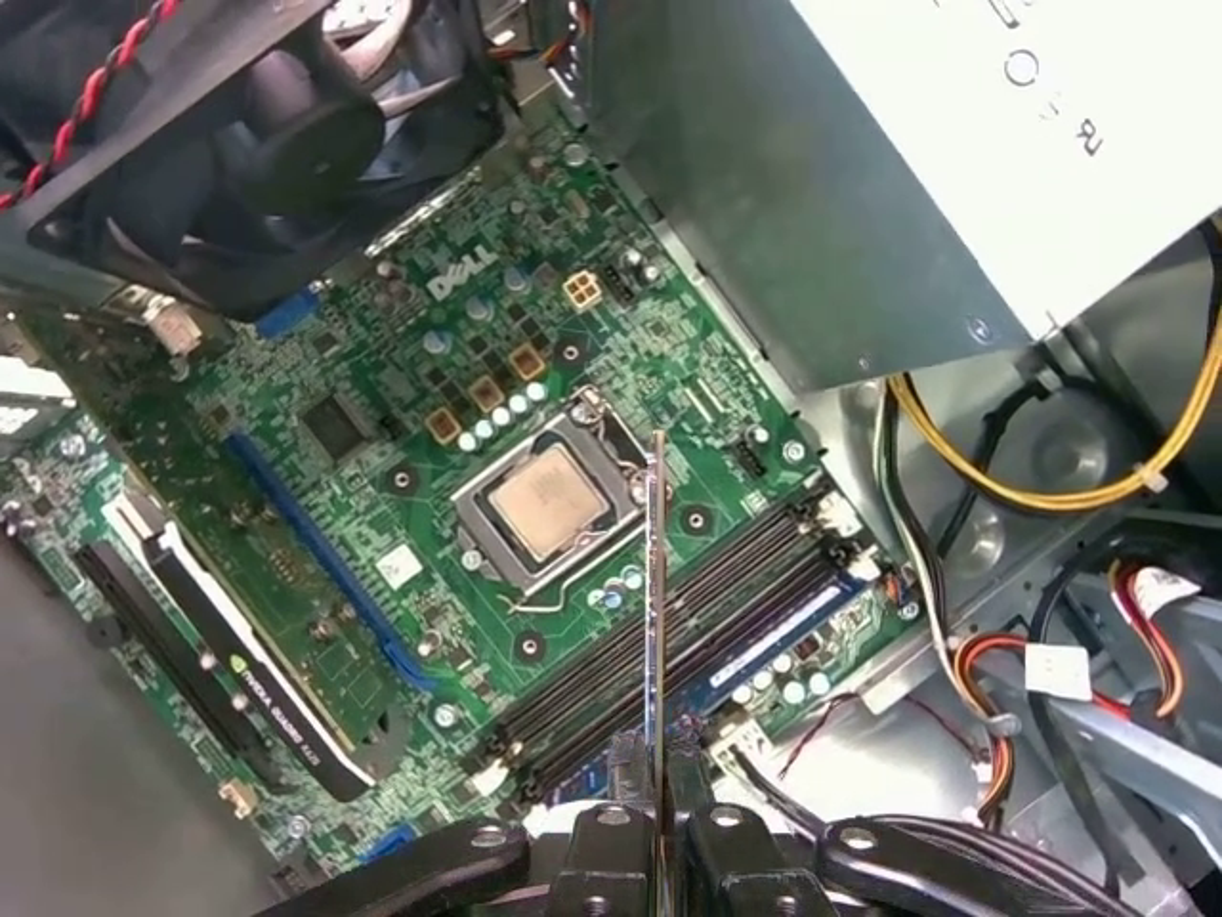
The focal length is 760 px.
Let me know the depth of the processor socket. 267 mm
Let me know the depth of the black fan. 154 mm
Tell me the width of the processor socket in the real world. 67 mm
